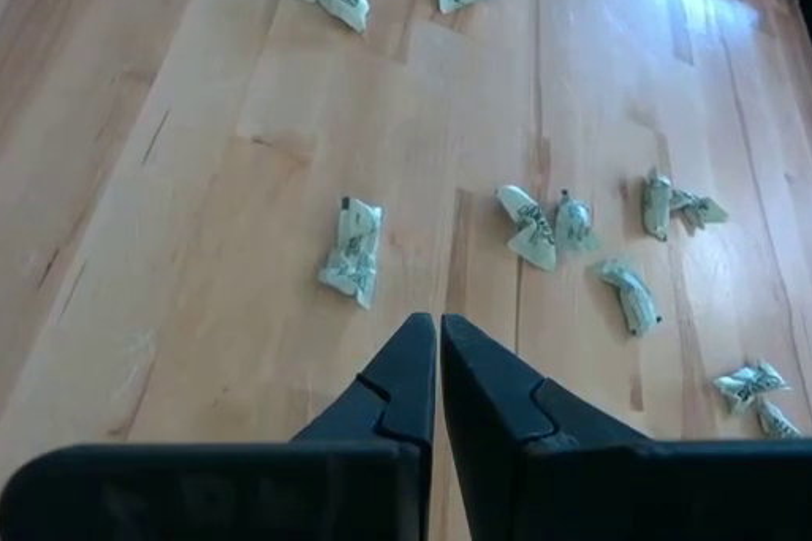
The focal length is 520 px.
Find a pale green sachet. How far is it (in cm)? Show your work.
Location: (643, 317)
Endpoints: (612, 259), (648, 328)
Apparent size = √((648 - 612)² + (328 - 259)²) = 78 px
True size ≈ 4.7 cm
Distance = focal length × true size / apparent size = 520 × 4.7 / 78 = 31.3 cm
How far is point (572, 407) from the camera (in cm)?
6.8
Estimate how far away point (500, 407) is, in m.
0.07
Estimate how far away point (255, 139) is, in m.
0.28
